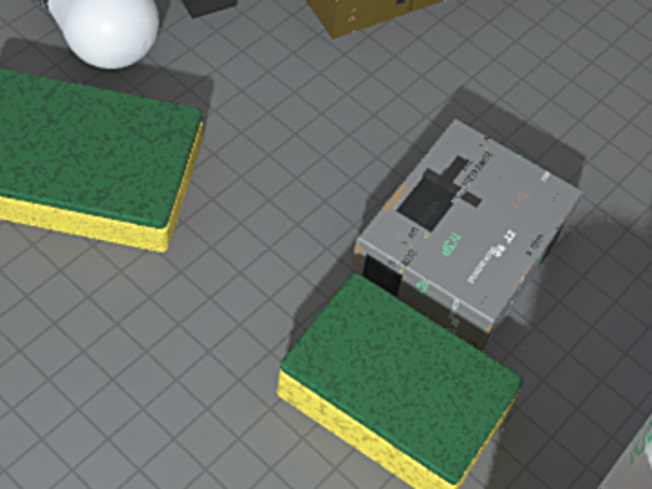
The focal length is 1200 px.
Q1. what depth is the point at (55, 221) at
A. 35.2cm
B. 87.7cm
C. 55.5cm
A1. C. 55.5cm

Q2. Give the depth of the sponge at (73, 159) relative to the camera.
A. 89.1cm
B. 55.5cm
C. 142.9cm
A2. B. 55.5cm

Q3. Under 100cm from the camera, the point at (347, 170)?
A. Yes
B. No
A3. A. Yes

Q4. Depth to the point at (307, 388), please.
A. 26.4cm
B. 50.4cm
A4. B. 50.4cm

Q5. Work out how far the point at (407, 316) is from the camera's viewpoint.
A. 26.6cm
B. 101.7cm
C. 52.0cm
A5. C. 52.0cm

